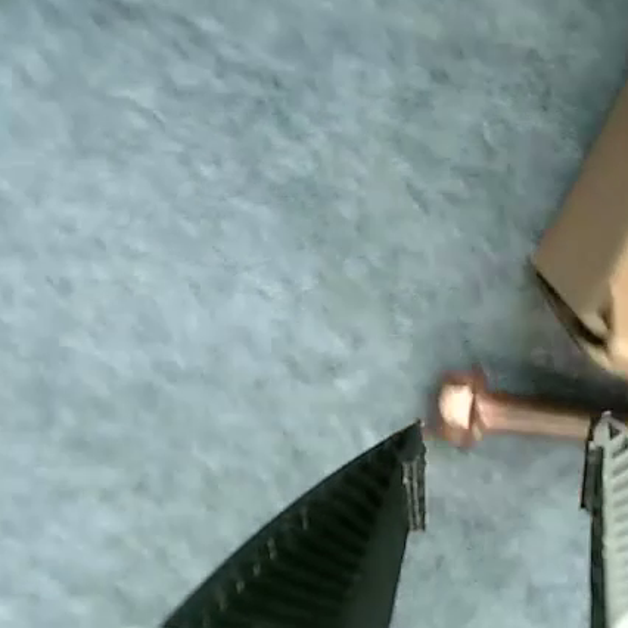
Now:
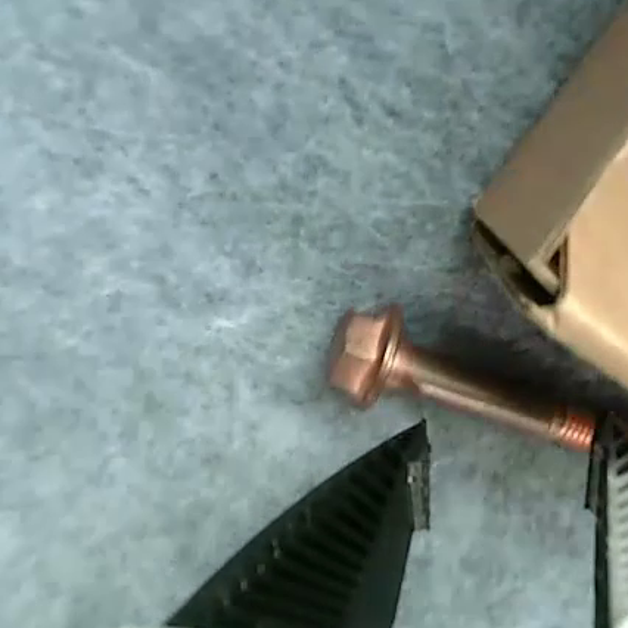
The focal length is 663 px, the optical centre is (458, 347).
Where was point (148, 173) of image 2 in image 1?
[271, 284]
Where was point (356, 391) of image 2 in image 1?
[456, 427]
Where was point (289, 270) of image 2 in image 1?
[389, 337]
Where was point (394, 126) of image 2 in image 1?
[455, 209]
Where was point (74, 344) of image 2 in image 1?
[234, 417]
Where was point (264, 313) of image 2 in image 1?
[374, 372]
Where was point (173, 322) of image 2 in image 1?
[305, 390]
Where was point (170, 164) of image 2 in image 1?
[286, 274]
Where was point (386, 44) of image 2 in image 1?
[439, 151]
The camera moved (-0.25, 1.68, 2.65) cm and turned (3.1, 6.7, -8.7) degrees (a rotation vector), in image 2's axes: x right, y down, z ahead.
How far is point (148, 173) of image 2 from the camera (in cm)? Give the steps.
Match in image 1: (271, 284)
Lens distortion: small
Corrected for the turn = (271, 284) rotated by (-3.1, -6.7, 8.7) degrees = (195, 284)
Disparity in y = 284 - 173 = 111 px
Pixels from centre = 284 - 347 = -63 px
Depth = (focal length * move down - pixels from centre * move ahead) / disparity = (663 * 1.68 - (-63) * 2.65) / 111 = (1113.84 - (-166.95)) / 111 = 1280.79 / 111 = 11.5 cm
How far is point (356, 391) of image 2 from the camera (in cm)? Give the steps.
Match in image 1: (456, 427)
Lens distortion: small
Corrected for the turn = (456, 427) rotated by (-3.1, -6.7, 8.7) degrees = (363, 457)
Disparity in y = 457 - 391 = 66 px
Pixels from centre = 457 - 347 = 110 px
Depth = (focal length * move down - pixels from centre * move ahead) / disparity = (663 * 1.68 - 110 * 2.65) / 66 = (1113.84 - 291.5) / 66 = 822.34 / 66 = 12.5 cm
